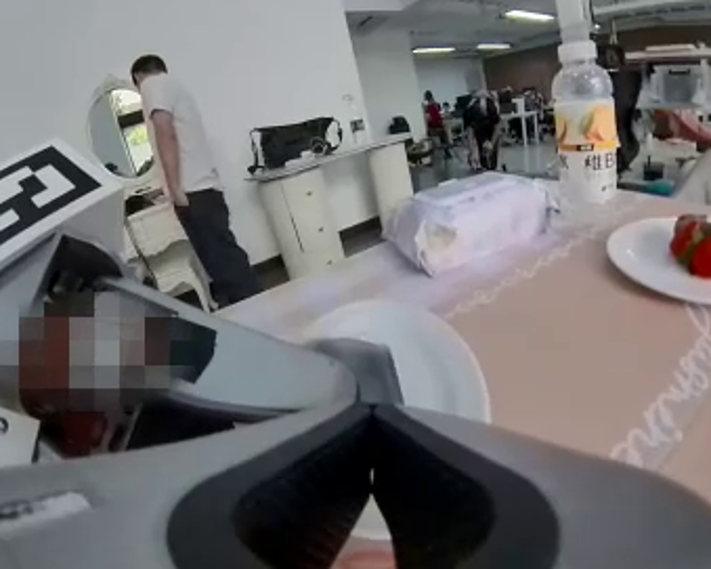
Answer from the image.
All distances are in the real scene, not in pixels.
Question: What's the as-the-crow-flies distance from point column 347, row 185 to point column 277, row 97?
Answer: about 0.79 m

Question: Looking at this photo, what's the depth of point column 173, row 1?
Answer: about 1.39 m

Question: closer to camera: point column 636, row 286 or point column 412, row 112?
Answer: point column 636, row 286

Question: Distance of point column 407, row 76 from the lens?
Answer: about 4.16 m

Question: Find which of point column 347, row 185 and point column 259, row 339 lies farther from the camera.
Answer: point column 347, row 185

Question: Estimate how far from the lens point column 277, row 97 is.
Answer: about 1.88 m

